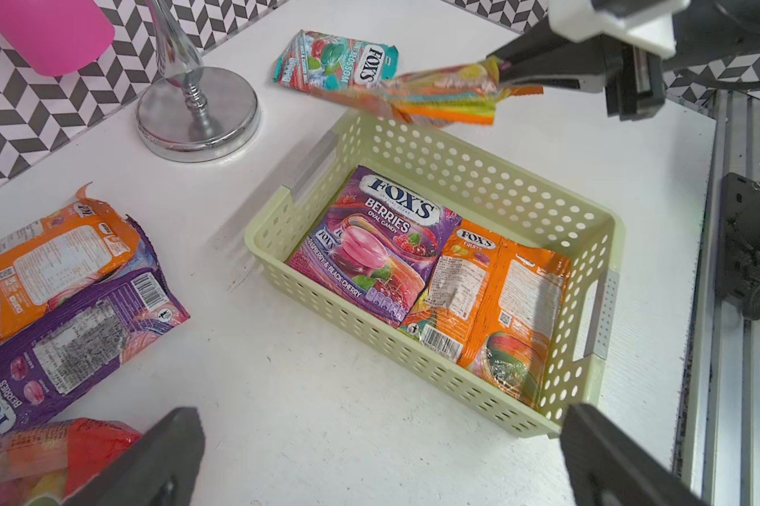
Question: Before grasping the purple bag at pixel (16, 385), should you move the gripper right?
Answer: no

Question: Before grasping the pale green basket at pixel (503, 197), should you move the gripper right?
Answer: yes

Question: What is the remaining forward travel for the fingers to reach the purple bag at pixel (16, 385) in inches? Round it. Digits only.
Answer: 6

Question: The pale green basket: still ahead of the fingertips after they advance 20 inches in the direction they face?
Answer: no

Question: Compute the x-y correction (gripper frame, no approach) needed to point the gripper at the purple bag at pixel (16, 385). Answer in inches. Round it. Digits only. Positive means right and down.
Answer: -11, 7

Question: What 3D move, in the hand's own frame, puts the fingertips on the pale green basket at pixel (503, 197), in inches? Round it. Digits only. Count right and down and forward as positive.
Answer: 6, 4, 12

